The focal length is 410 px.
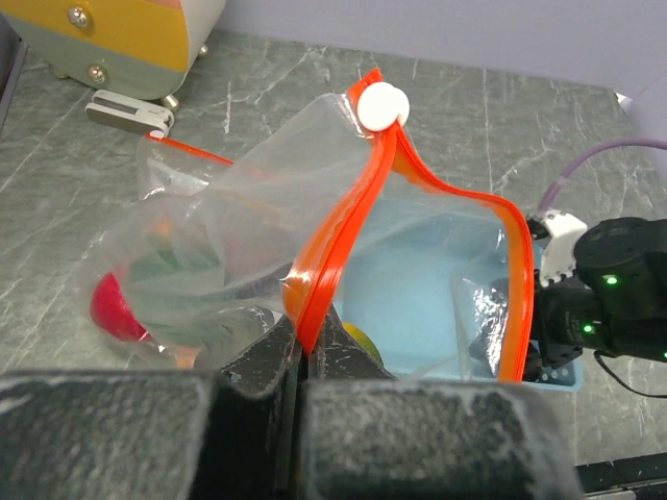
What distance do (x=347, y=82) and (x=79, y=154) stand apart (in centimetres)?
42.7

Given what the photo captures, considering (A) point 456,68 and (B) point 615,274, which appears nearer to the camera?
(B) point 615,274

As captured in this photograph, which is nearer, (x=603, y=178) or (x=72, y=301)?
(x=72, y=301)

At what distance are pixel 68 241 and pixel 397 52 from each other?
632mm

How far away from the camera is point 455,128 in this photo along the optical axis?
2.339 feet

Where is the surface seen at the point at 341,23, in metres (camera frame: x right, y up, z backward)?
(0.015, 0.393, -0.694)

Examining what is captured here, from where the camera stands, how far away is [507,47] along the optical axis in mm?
772

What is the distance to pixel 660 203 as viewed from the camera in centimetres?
76.0

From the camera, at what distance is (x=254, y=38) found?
692 mm

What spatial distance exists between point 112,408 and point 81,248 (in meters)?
0.52

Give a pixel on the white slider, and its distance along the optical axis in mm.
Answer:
(383, 105), 139 mm

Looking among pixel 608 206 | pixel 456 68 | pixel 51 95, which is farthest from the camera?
pixel 456 68

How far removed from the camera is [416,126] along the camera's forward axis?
0.69 m

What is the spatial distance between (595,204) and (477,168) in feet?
0.76

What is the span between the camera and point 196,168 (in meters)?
0.47

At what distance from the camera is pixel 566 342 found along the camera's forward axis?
1.276 ft

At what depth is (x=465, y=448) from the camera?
31 mm

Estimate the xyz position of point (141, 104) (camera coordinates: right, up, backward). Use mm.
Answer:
(-257, 199, -544)
